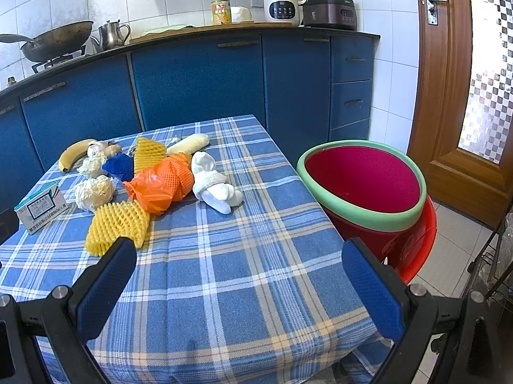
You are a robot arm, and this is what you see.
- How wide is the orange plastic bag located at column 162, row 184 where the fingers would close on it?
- ~5.7 cm.
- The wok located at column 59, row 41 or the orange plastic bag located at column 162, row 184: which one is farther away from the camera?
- The wok.
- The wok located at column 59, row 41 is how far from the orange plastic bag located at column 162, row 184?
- ~77.0 cm.
